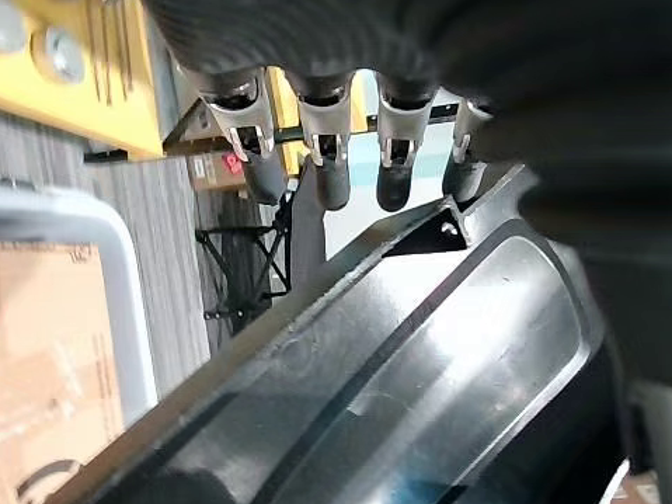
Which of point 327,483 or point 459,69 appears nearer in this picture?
point 459,69

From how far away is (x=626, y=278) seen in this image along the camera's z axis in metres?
0.052

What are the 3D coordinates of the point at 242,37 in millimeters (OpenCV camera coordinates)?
(-18, -40, 84)

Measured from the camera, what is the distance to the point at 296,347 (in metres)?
0.124

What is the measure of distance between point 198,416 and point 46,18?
89.2 cm

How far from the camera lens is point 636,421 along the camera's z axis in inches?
2.37

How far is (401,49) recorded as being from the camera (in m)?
0.075

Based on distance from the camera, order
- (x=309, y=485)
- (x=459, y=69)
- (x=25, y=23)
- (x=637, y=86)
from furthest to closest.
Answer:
(x=25, y=23) → (x=309, y=485) → (x=459, y=69) → (x=637, y=86)

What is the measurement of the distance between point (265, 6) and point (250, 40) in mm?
13

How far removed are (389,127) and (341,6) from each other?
2.67 inches

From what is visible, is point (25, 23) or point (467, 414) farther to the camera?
point (25, 23)

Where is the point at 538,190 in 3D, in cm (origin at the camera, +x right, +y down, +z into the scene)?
(3.1, -0.9, 6.3)

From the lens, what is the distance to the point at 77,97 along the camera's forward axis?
0.794 metres

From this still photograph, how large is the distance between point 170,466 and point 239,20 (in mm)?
100

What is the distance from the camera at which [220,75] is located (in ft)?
0.332

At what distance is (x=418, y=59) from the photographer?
7.6cm

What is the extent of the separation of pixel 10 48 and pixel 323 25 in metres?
0.822

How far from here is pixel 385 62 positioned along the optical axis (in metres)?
0.083

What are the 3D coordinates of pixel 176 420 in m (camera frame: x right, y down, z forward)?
(-0.039, 0.041, 0.104)

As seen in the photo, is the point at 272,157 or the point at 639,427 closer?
the point at 639,427

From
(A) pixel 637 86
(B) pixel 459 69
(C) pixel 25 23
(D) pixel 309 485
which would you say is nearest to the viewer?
(A) pixel 637 86

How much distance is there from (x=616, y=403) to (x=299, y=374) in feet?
0.523

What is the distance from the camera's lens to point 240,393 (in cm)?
11.5
